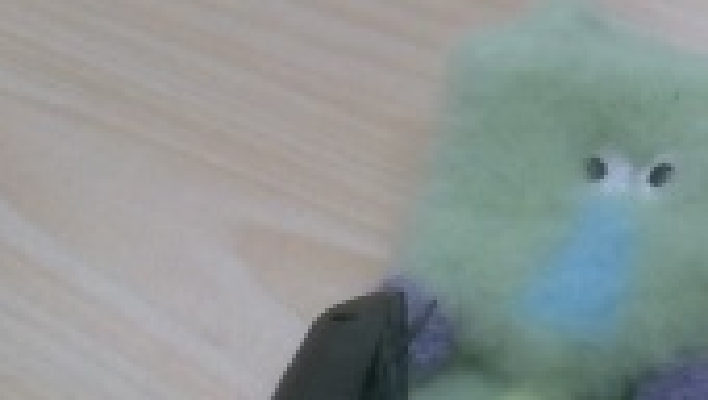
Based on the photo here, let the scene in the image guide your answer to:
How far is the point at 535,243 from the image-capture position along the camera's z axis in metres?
0.143

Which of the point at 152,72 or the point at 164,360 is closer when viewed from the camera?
the point at 164,360

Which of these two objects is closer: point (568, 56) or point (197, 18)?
point (568, 56)

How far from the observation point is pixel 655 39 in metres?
0.193

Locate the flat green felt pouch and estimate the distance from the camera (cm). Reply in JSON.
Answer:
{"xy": [614, 364], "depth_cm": 12.8}

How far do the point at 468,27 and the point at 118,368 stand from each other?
0.333 ft

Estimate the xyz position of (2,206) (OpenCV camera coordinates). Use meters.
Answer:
(-0.068, 0.002, 0.191)

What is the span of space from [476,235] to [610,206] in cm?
2.3

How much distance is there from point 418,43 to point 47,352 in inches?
3.81

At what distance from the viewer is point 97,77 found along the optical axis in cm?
20.8

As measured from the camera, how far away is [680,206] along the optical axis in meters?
0.142

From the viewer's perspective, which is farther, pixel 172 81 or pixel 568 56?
pixel 172 81

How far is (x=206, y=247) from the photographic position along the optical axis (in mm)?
178

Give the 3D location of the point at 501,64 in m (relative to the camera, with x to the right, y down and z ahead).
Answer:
(0.026, -0.024, 0.161)

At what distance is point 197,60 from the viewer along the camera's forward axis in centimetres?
20.7

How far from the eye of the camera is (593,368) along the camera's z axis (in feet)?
0.424

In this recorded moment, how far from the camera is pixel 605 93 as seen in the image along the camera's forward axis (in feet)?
0.508

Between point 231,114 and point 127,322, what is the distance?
1.97 inches
